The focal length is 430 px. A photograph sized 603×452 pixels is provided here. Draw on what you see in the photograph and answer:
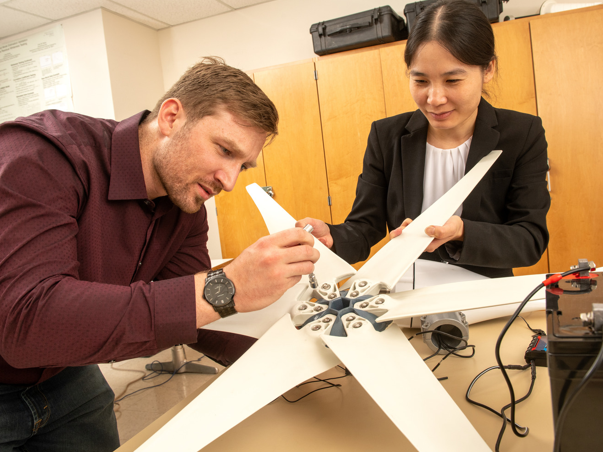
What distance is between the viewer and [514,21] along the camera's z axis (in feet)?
9.04

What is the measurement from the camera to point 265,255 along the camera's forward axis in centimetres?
82

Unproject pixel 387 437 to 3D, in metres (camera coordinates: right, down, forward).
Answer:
(0.14, 0.34, 0.69)

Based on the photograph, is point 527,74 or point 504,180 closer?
point 504,180

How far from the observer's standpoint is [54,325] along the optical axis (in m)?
0.71

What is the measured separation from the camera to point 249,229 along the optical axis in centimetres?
371

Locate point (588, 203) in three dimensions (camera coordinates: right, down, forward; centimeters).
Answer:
(189, -15, 273)

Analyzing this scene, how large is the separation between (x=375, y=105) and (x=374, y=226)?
1912 millimetres

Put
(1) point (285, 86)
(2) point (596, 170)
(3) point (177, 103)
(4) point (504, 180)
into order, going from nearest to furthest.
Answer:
(3) point (177, 103) < (4) point (504, 180) < (2) point (596, 170) < (1) point (285, 86)

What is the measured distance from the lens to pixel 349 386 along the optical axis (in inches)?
34.8

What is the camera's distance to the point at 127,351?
2.46 ft

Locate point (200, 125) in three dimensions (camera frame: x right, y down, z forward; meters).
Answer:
(-0.25, -0.24, 1.05)

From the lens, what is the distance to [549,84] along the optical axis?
2.74 m

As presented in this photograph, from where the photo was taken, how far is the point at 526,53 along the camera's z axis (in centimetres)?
276

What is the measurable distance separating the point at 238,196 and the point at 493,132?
2.65m

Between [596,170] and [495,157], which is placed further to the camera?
[596,170]

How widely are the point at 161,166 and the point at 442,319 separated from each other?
780 mm

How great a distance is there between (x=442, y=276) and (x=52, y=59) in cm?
430

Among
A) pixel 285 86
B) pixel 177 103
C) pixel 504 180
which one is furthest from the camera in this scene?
pixel 285 86

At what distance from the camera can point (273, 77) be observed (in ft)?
11.4

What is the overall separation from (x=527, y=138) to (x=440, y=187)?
0.30 meters

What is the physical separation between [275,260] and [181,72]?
4190mm

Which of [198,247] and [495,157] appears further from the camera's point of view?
[198,247]
